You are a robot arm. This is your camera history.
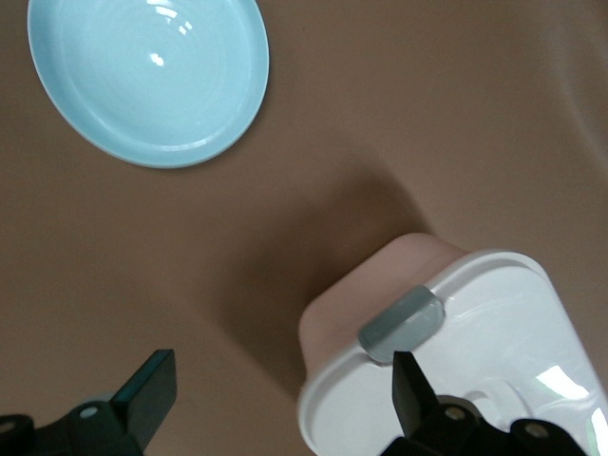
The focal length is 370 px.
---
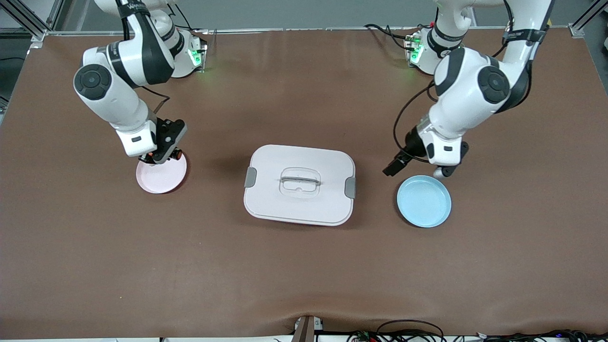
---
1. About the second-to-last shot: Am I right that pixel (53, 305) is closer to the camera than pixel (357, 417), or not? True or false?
False.
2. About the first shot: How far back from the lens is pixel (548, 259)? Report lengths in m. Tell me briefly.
Pixel (548, 259) appears at a camera distance of 0.481 m.
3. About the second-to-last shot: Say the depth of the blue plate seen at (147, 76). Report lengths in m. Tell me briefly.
The range from the camera to the blue plate seen at (147, 76) is 0.317 m.
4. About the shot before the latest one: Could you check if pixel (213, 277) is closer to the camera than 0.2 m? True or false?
False.
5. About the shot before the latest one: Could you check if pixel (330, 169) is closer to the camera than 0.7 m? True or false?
True.
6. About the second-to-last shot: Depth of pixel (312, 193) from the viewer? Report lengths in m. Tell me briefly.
Seen from the camera, pixel (312, 193) lies at a depth of 0.386 m.
